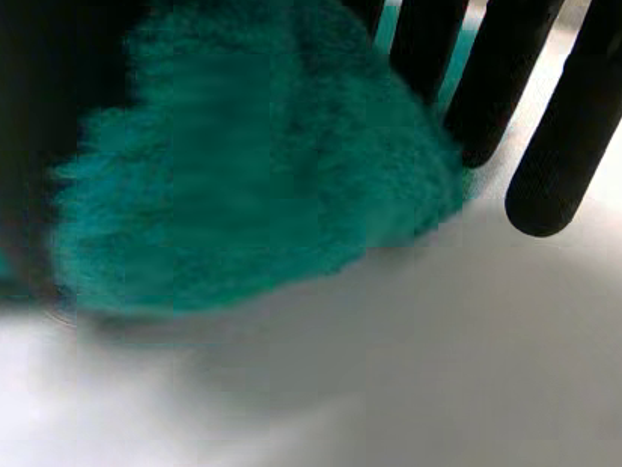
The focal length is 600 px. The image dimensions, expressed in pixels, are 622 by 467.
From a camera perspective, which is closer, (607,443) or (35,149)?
(35,149)

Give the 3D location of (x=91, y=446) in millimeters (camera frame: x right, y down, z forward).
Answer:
(-88, 86, 248)

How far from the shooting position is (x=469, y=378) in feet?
0.875

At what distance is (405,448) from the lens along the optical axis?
24.5 centimetres

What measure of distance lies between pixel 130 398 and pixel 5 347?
0.066m

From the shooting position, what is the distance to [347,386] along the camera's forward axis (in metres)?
0.265

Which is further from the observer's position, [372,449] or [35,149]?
[372,449]

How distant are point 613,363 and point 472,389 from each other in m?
0.072

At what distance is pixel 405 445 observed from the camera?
246 millimetres

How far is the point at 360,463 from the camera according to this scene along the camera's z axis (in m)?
0.241

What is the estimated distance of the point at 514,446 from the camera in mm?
244

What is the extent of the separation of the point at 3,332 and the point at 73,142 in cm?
24.0

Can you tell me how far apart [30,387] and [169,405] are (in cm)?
6.1

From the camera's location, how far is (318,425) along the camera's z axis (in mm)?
252

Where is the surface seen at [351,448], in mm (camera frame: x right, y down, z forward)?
(17, 88, 245)

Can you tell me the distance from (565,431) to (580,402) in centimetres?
1.7

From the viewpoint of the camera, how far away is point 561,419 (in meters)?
0.252

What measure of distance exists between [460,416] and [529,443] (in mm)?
30

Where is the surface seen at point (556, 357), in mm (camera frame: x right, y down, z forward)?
(117, 59, 274)

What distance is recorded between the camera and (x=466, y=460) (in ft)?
0.789
